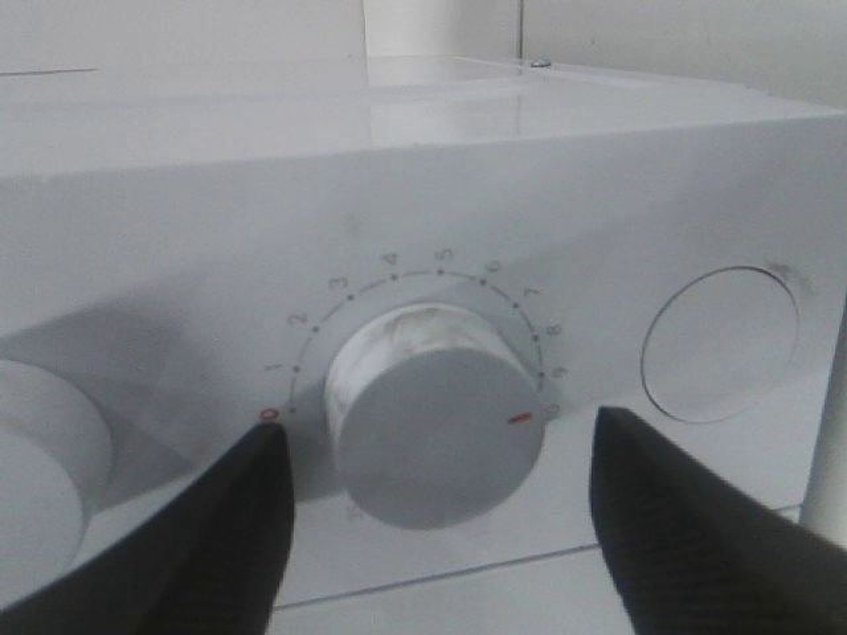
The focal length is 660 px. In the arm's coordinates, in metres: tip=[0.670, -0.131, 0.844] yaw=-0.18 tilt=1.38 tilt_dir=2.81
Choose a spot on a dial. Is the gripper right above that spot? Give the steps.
Dial: pixel (430, 422)
Spot straight below the gripper: (425, 464)
Offset right in the image ≈ 0.008 m
Offset up in the image ≈ 0.012 m
Image right, in the arm's axes = (cos(yaw), sin(yaw)) = (cos(-0.18), sin(-0.18)) = (0.984, -0.179)
Image up, in the arm's axes = (-sin(yaw), cos(yaw)) = (0.179, 0.984)
Move = offset right · image right + offset up · image up = 0.008 · (0.984, -0.179) + 0.012 · (0.179, 0.984) = (0.010, 0.010) m
Target = tip + move = (0.670, -0.131) + (0.010, 0.010) = (0.680, -0.121) m
Distance to move = √(0.010² + 0.010²) = 0.014 m
Lined up (within 0.02 m)? 0.014 < 0.02, so yes
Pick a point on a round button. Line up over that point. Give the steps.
Round button: pixel (721, 344)
Spot straight below the gripper: (425, 464)
Offset right in the image ≈ -0.004 m
Offset up in the image ≈ 0.019 m
Image right, in the arm's axes = (cos(yaw), sin(yaw)) = (cos(-0.18), sin(-0.18)) = (0.984, -0.179)
Image up, in the arm's axes = (-sin(yaw), cos(yaw)) = (0.179, 0.984)
Move = offset right · image right + offset up · image up = -0.004 · (0.984, -0.179) + 0.019 · (0.179, 0.984) = (-0.001, 0.019) m
Target = tip + move = (0.670, -0.131) + (-0.001, 0.019) = (0.669, -0.112) m
Distance to move = √((-0.001)² + 0.019²) = 0.019 m
Lined up already (within 0.02 m)? 0.019 < 0.02, so yes
